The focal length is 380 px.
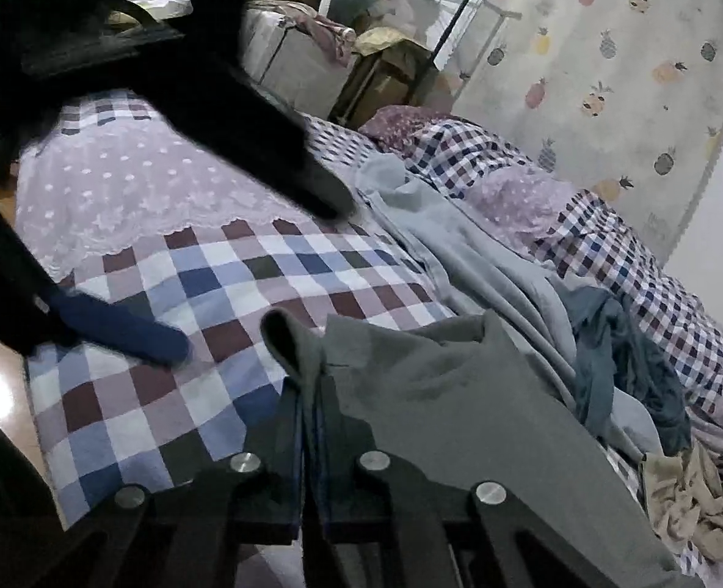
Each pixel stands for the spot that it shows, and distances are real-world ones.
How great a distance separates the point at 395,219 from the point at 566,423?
12.97 inches

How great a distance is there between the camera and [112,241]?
0.228m

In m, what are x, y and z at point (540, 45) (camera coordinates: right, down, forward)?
(0.801, -1.027, 1.201)

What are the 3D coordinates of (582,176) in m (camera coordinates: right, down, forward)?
(0.855, -0.431, 1.201)

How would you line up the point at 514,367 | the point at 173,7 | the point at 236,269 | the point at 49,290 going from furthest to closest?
the point at 173,7 → the point at 514,367 → the point at 236,269 → the point at 49,290

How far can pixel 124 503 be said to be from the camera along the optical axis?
56 mm

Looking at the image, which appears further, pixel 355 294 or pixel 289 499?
pixel 355 294

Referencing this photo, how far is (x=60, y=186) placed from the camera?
9.85 inches

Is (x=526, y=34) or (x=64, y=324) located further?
(x=526, y=34)

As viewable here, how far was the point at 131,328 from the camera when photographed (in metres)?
0.122

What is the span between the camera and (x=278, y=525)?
64 millimetres

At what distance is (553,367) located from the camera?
36.6cm

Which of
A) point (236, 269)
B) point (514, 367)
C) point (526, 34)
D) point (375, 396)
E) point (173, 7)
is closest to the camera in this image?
point (375, 396)

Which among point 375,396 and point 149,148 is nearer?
point 375,396

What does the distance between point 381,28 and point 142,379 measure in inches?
62.85

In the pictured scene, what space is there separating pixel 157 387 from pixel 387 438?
12.7 cm

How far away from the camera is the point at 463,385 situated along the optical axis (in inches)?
9.26

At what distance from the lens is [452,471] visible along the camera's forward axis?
0.183m

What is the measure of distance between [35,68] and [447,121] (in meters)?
1.112

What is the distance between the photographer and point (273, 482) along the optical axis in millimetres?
74

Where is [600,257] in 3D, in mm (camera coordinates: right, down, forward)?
(594, -87, 786)

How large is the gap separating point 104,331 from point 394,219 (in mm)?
419

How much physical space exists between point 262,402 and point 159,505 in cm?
12.2
